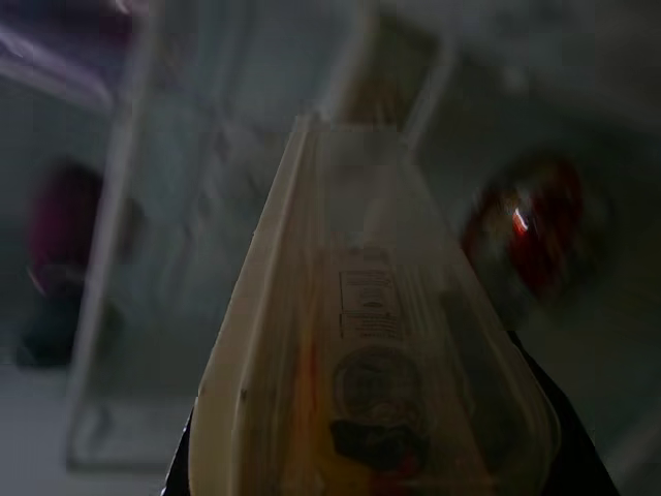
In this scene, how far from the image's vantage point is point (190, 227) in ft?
1.316

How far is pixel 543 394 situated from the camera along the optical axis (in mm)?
66

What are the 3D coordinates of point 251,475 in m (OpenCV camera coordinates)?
(-0.011, 0.032, 0.057)

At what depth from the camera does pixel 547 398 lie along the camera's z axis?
65 millimetres

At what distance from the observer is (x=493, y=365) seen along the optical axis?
0.073m

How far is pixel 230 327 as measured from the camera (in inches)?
3.00

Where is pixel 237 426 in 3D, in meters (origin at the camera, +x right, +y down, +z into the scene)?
(-0.013, 0.026, 0.059)

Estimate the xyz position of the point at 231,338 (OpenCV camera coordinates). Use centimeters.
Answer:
(-1.7, 1.7, 7.3)

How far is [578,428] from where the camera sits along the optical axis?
0.063 metres

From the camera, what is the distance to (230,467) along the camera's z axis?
5.6 cm

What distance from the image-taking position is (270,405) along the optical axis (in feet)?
0.211

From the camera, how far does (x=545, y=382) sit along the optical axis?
0.069 m
